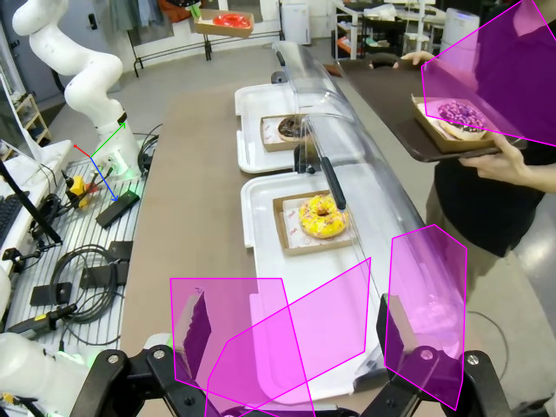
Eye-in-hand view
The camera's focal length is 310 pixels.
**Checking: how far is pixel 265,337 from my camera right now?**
45 centimetres

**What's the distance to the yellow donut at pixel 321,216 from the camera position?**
59 centimetres

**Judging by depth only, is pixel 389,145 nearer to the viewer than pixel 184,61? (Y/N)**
Y

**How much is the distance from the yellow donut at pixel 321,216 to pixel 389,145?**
180 centimetres

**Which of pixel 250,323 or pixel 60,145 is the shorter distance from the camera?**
Pixel 250,323

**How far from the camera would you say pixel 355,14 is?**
257 centimetres

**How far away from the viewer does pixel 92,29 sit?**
270 centimetres

